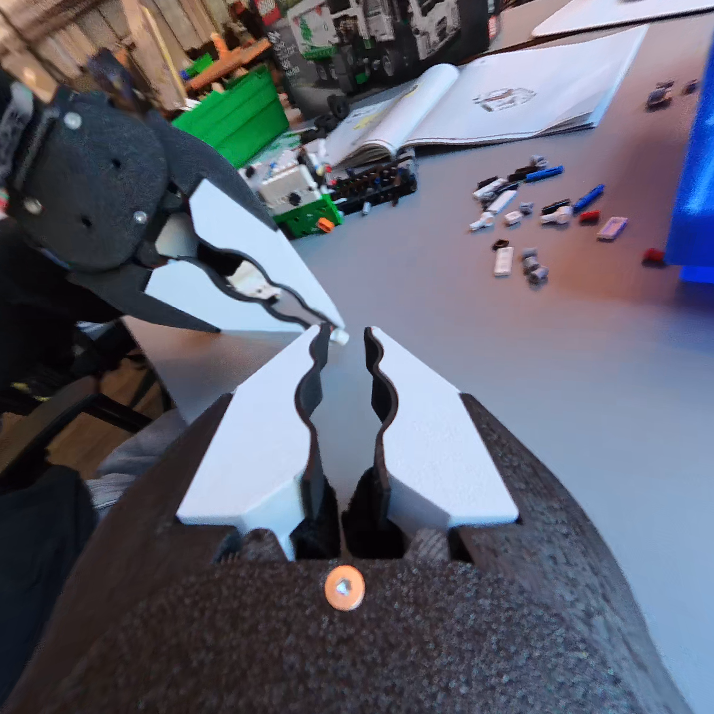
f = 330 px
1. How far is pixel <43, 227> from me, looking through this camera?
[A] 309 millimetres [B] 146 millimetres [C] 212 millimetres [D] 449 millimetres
[B] 146 millimetres
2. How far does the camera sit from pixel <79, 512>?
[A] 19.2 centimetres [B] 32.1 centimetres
[B] 32.1 centimetres
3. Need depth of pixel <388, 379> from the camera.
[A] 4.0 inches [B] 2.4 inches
[A] 4.0 inches
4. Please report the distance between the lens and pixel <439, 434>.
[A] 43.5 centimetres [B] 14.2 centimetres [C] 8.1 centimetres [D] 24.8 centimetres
[C] 8.1 centimetres
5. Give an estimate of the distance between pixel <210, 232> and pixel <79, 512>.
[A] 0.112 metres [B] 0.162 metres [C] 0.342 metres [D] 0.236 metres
[C] 0.342 metres
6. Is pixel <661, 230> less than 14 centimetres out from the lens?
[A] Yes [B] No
[B] No
